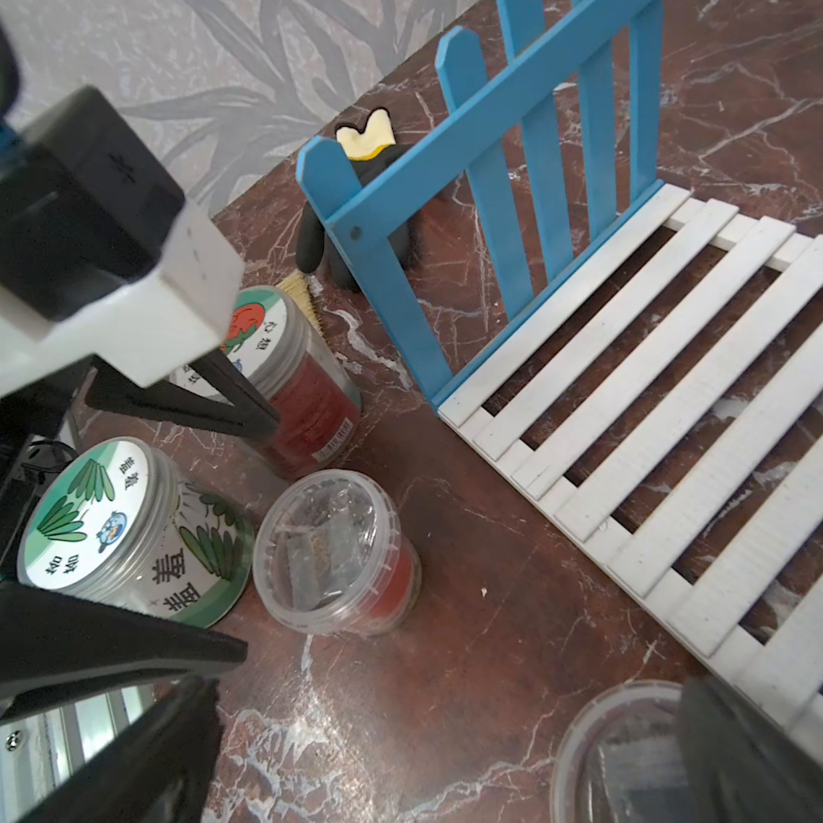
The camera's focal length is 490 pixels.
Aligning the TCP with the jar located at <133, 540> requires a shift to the left.
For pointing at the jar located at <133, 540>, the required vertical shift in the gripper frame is down.
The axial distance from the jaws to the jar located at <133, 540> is 4.8 inches.
